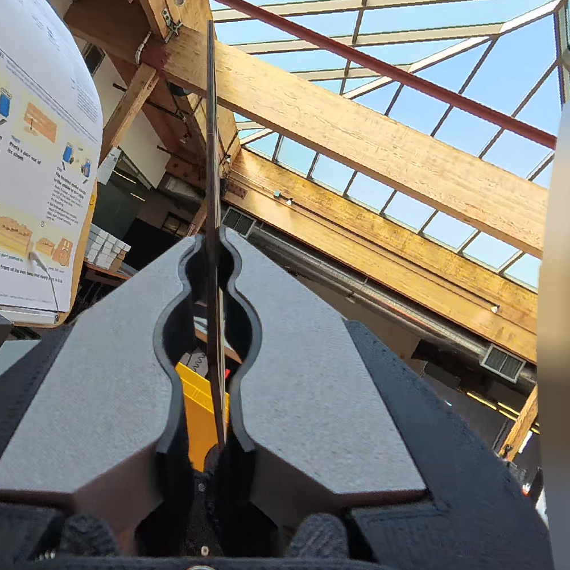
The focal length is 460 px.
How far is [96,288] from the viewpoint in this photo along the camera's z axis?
4.216 meters

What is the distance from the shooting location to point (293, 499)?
0.225ft

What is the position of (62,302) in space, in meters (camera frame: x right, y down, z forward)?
(-0.298, 0.025, 0.568)

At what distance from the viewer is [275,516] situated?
0.074 meters

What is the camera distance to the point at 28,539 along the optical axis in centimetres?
5.5

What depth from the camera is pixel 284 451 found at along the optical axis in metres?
0.071

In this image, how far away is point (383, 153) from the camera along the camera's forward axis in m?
4.883

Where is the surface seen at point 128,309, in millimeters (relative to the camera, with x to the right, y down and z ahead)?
(-35, 5, 95)

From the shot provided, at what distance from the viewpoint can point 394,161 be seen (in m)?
4.873

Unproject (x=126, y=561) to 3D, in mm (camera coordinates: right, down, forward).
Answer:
(-19, 32, 52)

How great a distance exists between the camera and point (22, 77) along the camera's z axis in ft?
1.416

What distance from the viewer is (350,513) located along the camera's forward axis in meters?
0.065
